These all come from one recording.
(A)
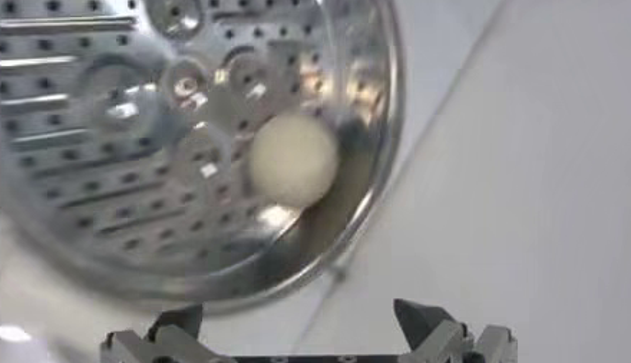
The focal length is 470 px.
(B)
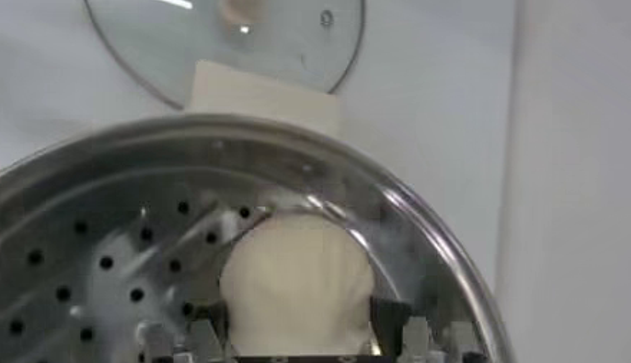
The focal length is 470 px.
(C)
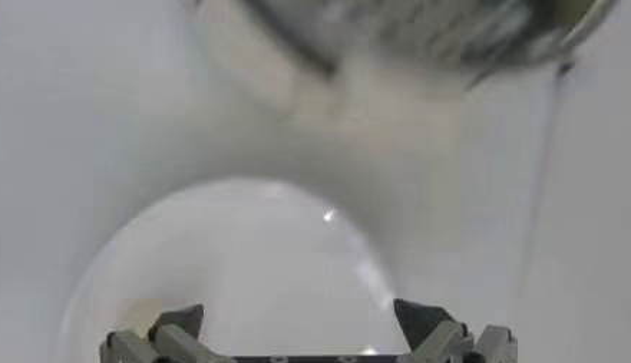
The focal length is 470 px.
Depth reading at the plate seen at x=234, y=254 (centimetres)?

Roughly 42.5 centimeters

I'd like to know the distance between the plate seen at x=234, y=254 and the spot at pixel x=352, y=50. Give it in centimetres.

Roughly 23.5 centimeters

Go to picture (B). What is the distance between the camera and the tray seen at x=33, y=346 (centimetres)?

Roughly 21.3 centimeters

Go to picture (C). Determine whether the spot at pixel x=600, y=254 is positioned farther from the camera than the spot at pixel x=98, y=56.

Yes

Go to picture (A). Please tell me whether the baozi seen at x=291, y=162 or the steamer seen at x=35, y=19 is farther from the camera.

The baozi

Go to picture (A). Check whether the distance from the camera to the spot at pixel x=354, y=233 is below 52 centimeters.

Yes

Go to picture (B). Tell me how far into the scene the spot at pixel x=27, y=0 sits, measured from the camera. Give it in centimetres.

Roughly 38.4 centimeters

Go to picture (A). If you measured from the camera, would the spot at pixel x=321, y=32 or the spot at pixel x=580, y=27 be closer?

The spot at pixel x=321, y=32

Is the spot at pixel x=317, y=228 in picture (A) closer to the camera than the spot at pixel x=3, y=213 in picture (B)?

No

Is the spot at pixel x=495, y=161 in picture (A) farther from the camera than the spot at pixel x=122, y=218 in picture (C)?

Yes

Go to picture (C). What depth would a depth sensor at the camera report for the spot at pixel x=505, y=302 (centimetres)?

Roughly 55.2 centimeters

